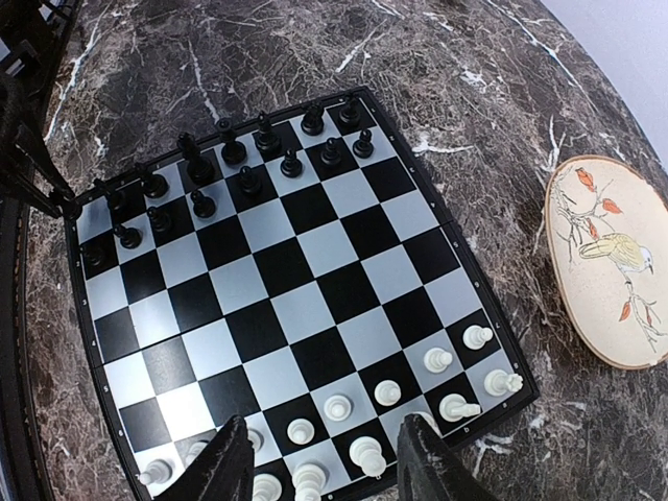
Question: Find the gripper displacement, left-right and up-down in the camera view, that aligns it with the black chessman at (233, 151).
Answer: Left by 68 mm and up by 45 mm

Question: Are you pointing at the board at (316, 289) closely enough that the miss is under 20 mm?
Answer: No

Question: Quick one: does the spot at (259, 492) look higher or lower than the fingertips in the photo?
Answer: Lower

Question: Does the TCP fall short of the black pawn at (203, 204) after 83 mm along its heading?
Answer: Yes

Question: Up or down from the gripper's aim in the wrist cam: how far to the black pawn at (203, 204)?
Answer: Up by 15 mm

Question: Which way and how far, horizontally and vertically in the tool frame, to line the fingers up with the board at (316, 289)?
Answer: Left by 6 mm and down by 32 mm

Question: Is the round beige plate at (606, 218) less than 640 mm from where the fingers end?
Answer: Yes

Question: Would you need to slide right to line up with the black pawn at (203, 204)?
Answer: No

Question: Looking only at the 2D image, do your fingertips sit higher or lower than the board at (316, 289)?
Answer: Lower

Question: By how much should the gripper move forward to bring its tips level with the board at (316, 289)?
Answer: 131 mm

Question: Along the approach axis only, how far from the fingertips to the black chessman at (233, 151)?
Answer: 193 mm

